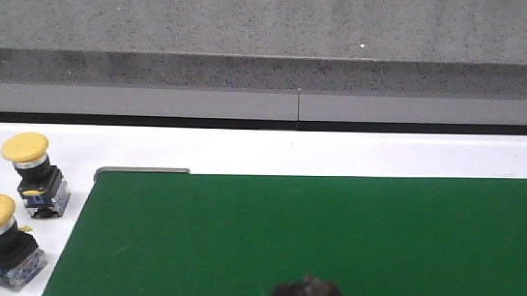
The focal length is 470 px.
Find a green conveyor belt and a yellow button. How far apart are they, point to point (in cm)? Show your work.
Green conveyor belt: pixel (166, 249), depth ≈ 34.5 cm
Yellow button: pixel (26, 147), depth ≈ 41.5 cm
Gap in the image plane ≈ 16.3 cm
Depth gap = 41.5 − 34.5 = 7.0 cm
Total distance = √(gap in the image plane² + depth gap²) = √(16.3² + 7.0²) = 17.7 cm
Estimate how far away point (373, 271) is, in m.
0.336
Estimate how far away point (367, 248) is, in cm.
35.2
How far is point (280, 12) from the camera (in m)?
0.592
